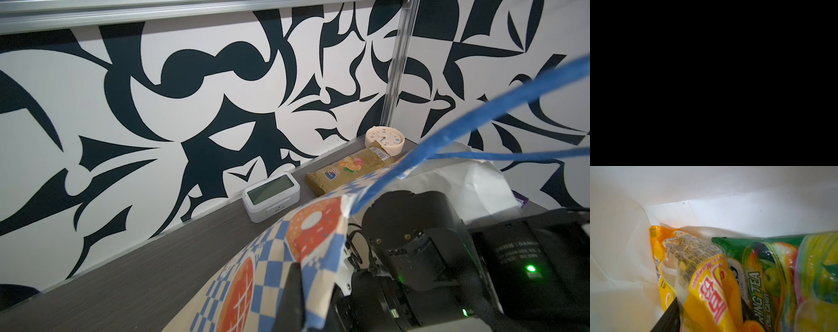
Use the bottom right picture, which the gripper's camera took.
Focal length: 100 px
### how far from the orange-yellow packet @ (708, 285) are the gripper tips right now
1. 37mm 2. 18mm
1

